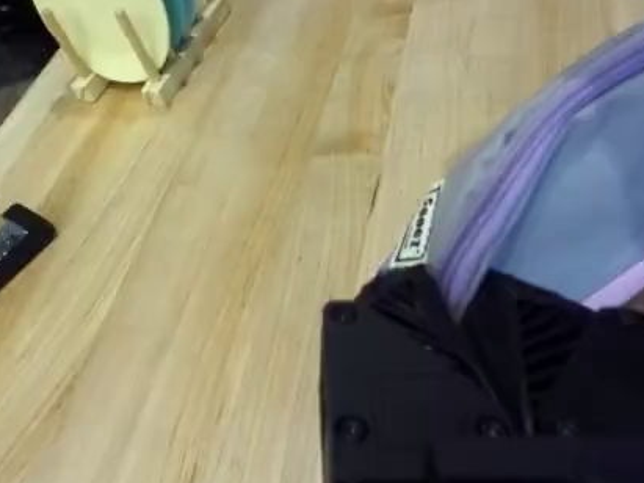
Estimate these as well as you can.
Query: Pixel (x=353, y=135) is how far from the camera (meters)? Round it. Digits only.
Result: 0.37
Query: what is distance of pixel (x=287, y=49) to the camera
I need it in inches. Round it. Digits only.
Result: 17
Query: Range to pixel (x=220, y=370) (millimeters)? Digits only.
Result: 284
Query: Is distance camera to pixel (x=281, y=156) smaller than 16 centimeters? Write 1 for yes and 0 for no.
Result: 0
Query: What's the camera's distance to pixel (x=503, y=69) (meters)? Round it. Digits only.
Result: 0.37
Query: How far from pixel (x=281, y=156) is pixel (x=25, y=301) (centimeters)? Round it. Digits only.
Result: 18
